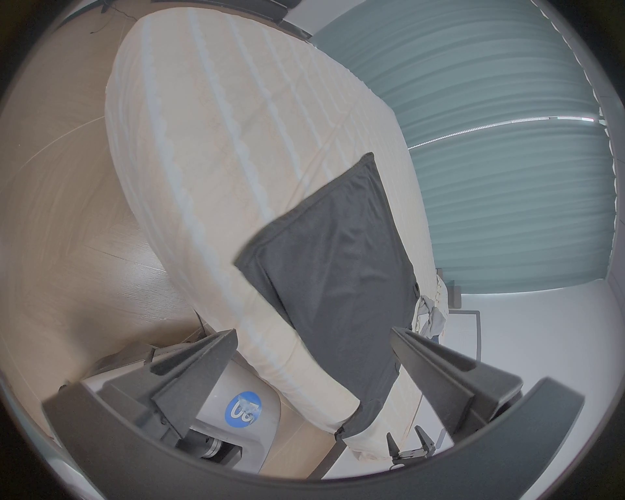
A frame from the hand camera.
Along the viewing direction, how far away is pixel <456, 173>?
~1.113 m

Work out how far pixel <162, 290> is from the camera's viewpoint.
~0.396 m

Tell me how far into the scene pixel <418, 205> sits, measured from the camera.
~0.960 m

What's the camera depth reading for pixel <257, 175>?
~0.175 m

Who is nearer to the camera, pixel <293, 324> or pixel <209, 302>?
pixel <209, 302>

